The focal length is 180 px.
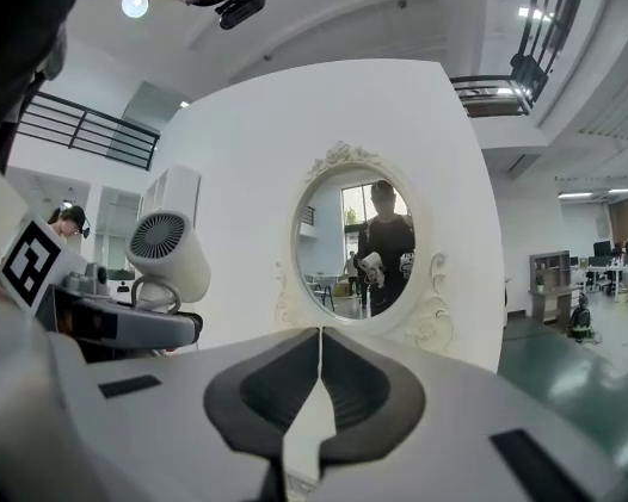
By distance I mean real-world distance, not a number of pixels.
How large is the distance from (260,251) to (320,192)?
383 mm

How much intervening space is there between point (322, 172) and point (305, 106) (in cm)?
46.9

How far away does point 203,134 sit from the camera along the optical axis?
1375mm

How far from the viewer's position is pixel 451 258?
0.466m

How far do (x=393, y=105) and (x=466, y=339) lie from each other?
90.2 cm

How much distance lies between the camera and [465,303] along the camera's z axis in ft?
1.441

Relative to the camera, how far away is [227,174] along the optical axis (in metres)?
1.049

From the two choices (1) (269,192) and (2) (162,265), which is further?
(1) (269,192)

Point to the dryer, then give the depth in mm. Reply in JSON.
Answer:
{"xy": [167, 251], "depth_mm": 135}

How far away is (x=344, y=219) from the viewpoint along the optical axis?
69.3 cm

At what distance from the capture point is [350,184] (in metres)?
0.667

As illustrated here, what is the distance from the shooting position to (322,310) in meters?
0.667

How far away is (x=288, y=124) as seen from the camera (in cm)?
82.2

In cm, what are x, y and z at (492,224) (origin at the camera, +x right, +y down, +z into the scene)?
(55.5, -7.5, 40.9)

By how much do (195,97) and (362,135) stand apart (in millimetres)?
5696

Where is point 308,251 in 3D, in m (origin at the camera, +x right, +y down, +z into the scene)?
(-0.023, 0.000, 0.753)

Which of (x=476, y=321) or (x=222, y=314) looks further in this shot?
(x=222, y=314)

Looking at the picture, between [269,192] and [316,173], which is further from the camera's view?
[269,192]
